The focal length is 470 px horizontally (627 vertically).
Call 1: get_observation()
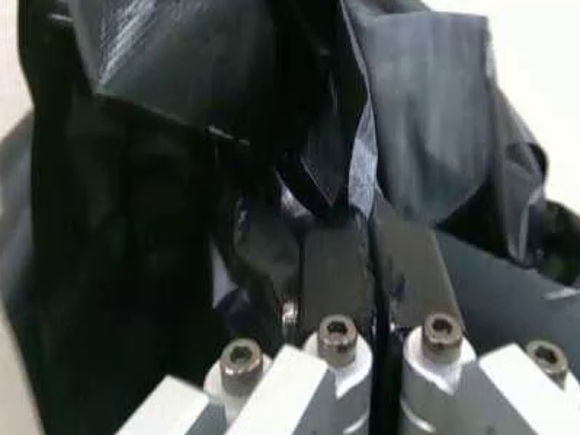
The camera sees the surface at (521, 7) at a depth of 36.2 centimetres.
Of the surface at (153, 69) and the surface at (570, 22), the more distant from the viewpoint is the surface at (570, 22).
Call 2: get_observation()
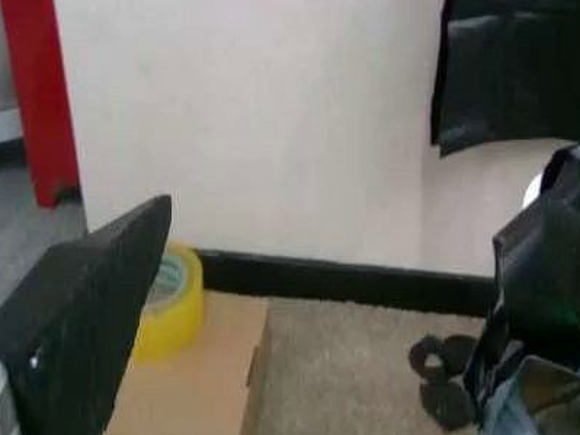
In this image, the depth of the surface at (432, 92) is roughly 56.8 centimetres.
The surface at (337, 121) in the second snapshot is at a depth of 59.4 centimetres.
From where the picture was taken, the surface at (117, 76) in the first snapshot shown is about 13.1 centimetres away.
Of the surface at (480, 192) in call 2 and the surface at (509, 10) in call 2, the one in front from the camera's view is the surface at (509, 10) in call 2.
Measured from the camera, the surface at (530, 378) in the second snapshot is 23.8 centimetres away.
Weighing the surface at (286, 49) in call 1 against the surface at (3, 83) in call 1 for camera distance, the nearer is the surface at (286, 49) in call 1.
